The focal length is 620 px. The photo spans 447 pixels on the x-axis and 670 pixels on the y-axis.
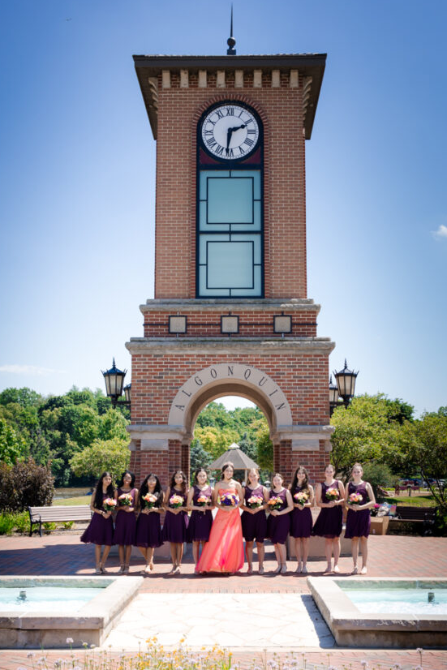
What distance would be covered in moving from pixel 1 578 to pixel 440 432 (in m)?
16.2

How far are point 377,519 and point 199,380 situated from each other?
7805 millimetres

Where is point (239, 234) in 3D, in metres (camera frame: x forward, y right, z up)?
(14.71, 0.39, 2.38)

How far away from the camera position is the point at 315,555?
39.3 ft

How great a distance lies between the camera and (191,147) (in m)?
15.0

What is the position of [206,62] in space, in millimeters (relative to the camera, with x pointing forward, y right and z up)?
(14910, -401, 6464)

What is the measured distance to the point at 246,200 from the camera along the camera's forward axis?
14.9 metres

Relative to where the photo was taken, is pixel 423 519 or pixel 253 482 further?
pixel 423 519

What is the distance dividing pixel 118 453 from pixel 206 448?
16.3 meters

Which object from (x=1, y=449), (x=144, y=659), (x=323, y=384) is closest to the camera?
(x=144, y=659)

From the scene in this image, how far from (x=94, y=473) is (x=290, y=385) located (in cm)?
4185

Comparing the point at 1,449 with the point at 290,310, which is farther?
the point at 1,449

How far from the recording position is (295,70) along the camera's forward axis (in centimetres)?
1504

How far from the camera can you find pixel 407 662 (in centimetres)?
575

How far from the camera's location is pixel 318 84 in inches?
613

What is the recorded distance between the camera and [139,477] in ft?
42.5

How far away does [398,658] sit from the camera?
5.91m

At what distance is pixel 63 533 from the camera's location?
17661 mm

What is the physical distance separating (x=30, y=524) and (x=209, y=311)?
825cm

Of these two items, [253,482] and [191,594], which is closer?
[191,594]

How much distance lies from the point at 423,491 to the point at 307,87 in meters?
56.7

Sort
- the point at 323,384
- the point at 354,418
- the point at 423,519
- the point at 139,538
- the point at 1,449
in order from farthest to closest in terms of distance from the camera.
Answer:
1. the point at 1,449
2. the point at 354,418
3. the point at 423,519
4. the point at 323,384
5. the point at 139,538

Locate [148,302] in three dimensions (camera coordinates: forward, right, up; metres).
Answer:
(14.04, -1.69, 0.72)
